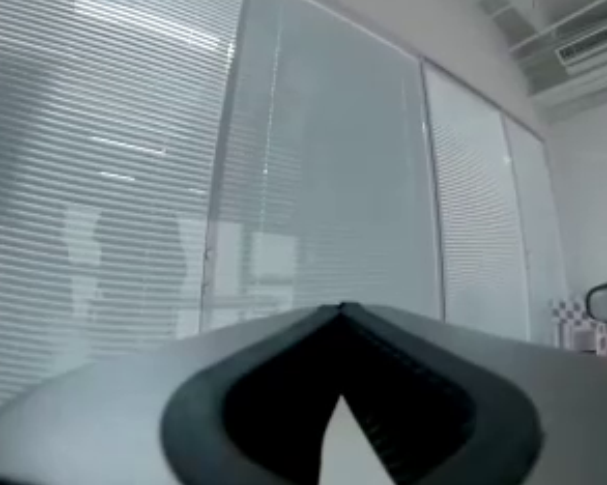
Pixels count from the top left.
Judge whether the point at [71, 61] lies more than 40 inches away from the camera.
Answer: No.
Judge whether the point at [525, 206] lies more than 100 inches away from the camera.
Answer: No.
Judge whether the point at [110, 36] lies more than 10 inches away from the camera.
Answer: Yes.
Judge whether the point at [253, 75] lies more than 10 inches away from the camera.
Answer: Yes.
